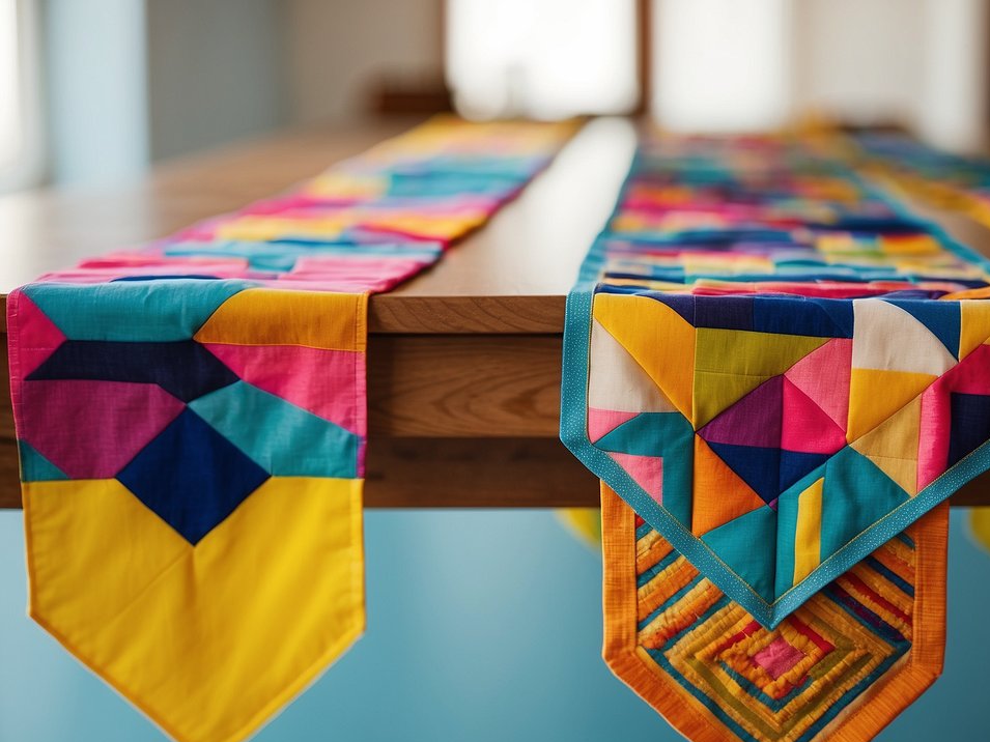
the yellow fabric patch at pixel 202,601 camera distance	1.60 meters
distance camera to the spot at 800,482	1.55 meters
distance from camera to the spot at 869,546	1.55 meters
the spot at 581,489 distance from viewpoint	1.74 meters
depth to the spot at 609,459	1.55 meters
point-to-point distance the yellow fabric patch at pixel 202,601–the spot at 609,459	0.35 meters
